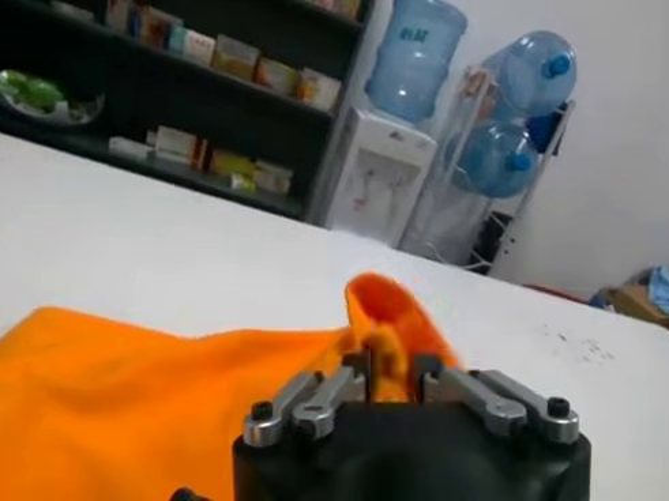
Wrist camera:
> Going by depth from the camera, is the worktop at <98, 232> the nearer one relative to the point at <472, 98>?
Yes.
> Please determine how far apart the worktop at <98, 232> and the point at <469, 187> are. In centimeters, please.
I'd say 148 cm.
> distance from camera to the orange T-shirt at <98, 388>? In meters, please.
It's 0.26 m away.
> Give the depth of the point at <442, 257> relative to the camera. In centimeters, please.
Somewhere near 213 cm.
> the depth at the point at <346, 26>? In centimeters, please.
Close to 159 cm.
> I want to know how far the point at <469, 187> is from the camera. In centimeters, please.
Estimated at 171 cm.
